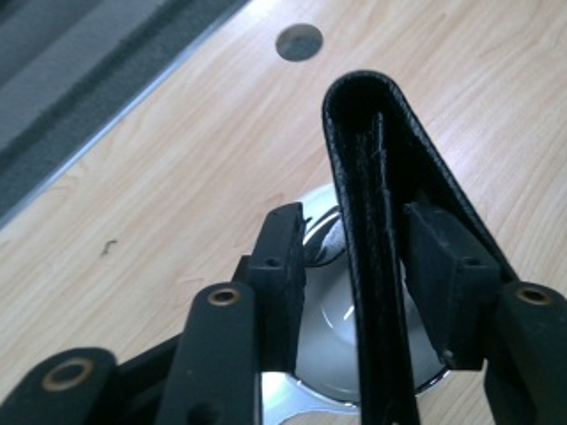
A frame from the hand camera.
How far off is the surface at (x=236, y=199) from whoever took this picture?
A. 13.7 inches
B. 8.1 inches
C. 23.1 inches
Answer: A
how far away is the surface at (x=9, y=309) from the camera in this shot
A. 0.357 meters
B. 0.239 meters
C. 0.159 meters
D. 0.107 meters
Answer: A
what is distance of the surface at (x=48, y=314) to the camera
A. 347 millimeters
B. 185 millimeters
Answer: A
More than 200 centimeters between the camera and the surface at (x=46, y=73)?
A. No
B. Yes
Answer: A
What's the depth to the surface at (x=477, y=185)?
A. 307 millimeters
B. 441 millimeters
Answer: A
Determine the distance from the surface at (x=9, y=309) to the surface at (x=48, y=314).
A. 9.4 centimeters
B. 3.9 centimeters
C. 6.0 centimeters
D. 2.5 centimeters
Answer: B
